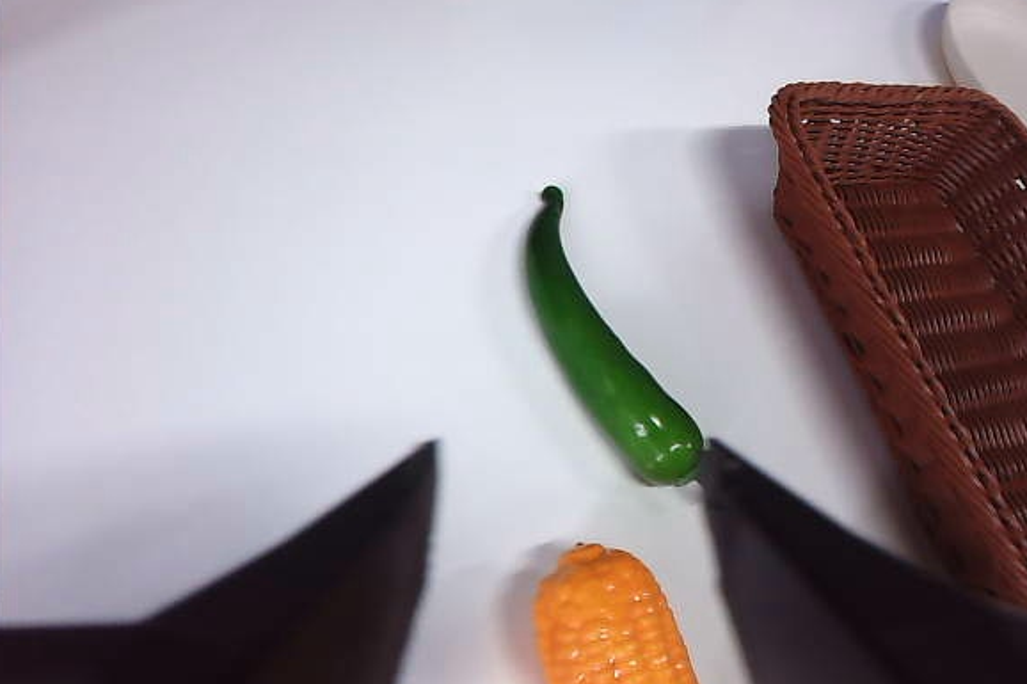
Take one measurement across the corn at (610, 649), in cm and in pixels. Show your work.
Real size ≈ 4.7 cm
Edges: (545, 674), (678, 625)
Apparent size = √((678 - 545)² + (674 - 625)²) = 142 px
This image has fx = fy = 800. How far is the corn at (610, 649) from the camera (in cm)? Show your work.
Depth = focal length · real size / apparent size = 800 · 4.7 / 142 = 26.5 cm
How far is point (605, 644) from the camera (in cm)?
25.6
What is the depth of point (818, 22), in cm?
60.8
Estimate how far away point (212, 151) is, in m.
0.367
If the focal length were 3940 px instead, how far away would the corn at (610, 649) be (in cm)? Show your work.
Depth = focal length · real size / apparent size = 3940 · 4.7 / 142 = 130.4 cm
